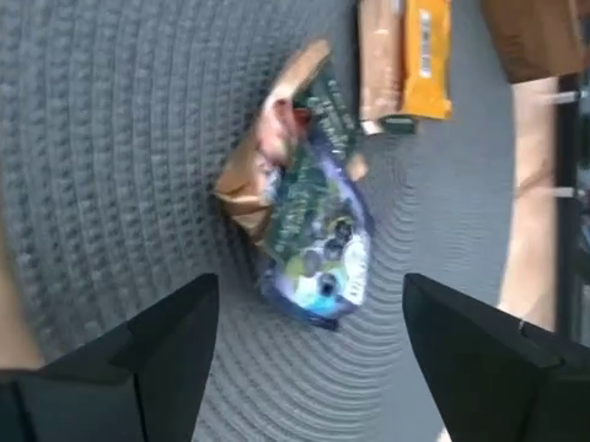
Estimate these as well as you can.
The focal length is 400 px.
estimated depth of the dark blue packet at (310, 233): 14 cm
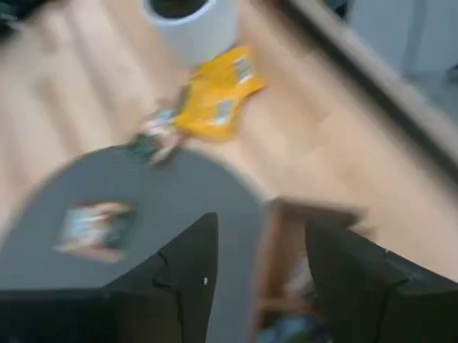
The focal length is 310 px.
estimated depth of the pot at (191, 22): 32 cm
